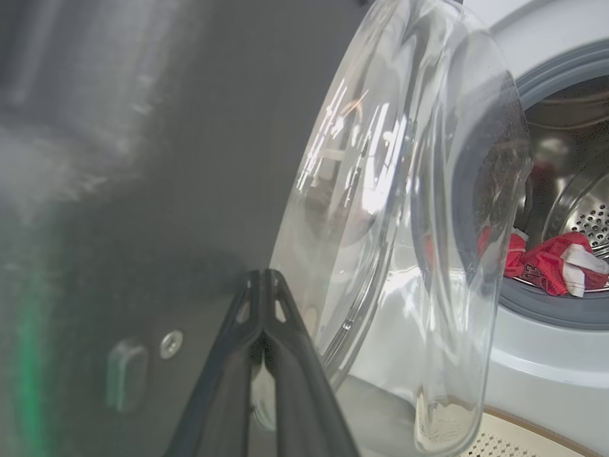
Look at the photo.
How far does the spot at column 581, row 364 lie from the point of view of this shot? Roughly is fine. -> 48 centimeters
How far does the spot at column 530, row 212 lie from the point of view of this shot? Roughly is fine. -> 73 centimeters
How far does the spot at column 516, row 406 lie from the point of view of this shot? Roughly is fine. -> 52 centimeters
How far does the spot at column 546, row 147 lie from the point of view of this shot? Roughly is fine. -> 68 centimeters
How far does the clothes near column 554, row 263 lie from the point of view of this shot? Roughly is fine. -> 52 centimeters
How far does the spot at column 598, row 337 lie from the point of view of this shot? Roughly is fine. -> 46 centimeters
